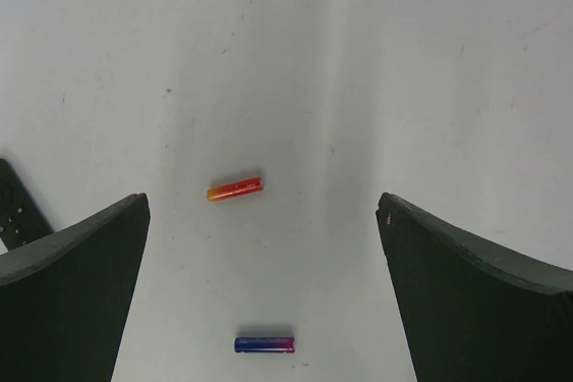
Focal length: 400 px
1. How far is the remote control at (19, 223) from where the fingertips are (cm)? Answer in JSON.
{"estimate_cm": 28.4}
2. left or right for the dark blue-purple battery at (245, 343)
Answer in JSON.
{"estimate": "left"}
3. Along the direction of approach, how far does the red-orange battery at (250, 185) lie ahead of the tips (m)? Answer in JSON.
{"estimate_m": 0.090}
